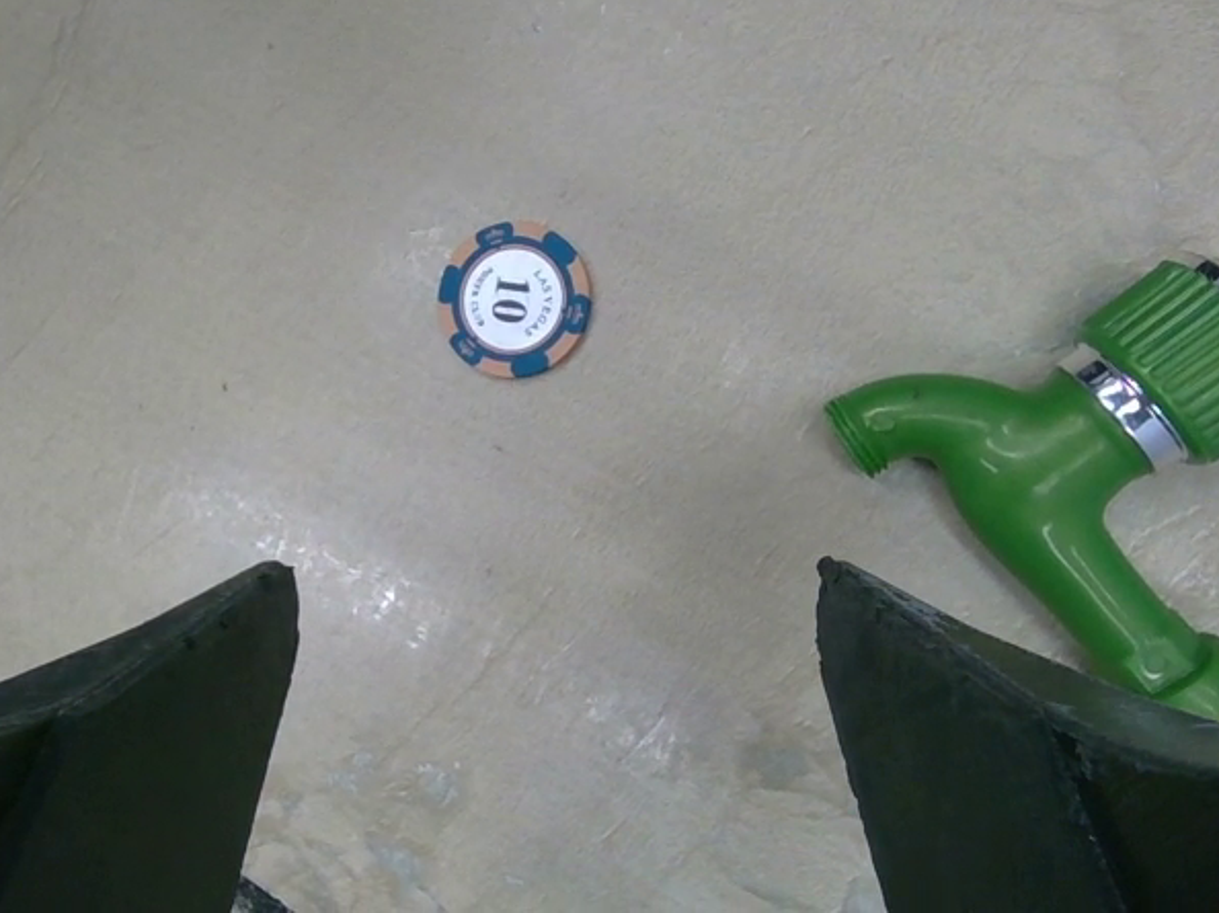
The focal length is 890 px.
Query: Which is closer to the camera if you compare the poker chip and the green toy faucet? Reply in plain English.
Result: That would be the green toy faucet.
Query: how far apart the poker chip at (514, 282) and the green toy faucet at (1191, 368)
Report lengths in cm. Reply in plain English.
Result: Approximately 14.7 cm.
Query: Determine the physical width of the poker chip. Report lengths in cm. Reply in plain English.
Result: That'd be about 4.0 cm.
